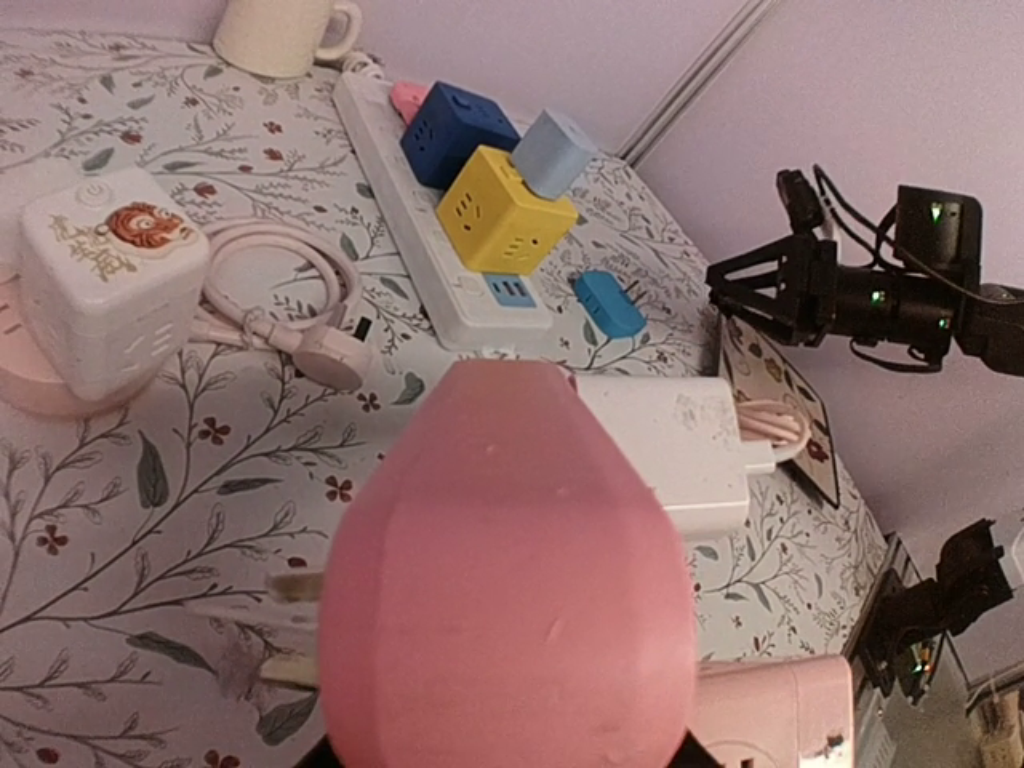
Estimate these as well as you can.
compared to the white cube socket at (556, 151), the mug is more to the left in this shot.
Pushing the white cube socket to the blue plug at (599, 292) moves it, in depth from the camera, farther
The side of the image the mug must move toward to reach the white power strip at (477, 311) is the right.
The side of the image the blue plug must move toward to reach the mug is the left.
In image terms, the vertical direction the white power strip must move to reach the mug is up.
